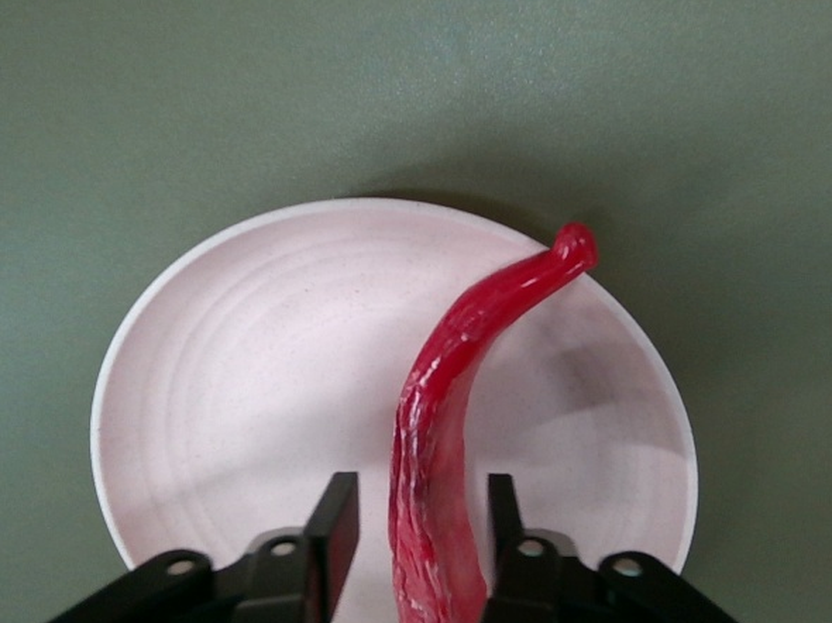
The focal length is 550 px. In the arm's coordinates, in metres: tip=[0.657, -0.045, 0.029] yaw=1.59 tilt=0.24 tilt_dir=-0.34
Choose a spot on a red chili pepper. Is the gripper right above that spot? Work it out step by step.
Red chili pepper: at (440, 587)
Going straight down, the gripper lands at: (421, 504)
Offset right in the image: about 0.005 m
Offset up in the image: about -0.027 m
Image right, in the arm's axes = (cos(yaw), sin(yaw)) = (cos(1.59), sin(1.59)) = (-0.019, 1.000)
Image up, in the arm's axes = (-sin(yaw), cos(yaw)) = (-1.000, -0.019)
Move = offset right * image right + offset up * image up = 0.005 * (-0.019, 1.000) + (-0.027) * (-1.000, -0.019) = (0.027, 0.006) m
Target = tip + move = (0.657, -0.045) + (0.027, 0.006) = (0.684, -0.039) m
Length of the move = sqrt(0.027^2 + 0.006^2) = 0.028 m
Lined up (within 0.02 m)? 0.028 >= 0.02, so no
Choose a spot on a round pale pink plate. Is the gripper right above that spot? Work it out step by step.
Round pale pink plate: at (255, 368)
Going straight down, the gripper lands at: (421, 504)
Offset right in the image: about -0.061 m
Offset up in the image: about 0.029 m
Image right, in the arm's axes = (cos(yaw), sin(yaw)) = (cos(1.59), sin(1.59)) = (-0.019, 1.000)
Image up, in the arm's axes = (-sin(yaw), cos(yaw)) = (-1.000, -0.019)
Move = offset right * image right + offset up * image up = -0.061 * (-0.019, 1.000) + 0.029 * (-1.000, -0.019) = (-0.028, -0.062) m
Target = tip + move = (0.657, -0.045) + (-0.028, -0.062) = (0.629, -0.107) m
Length of the move = sqrt((-0.028)^2 + (-0.062)^2) = 0.068 m
Lined up (within 0.02 m)? 0.068 >= 0.02, so no
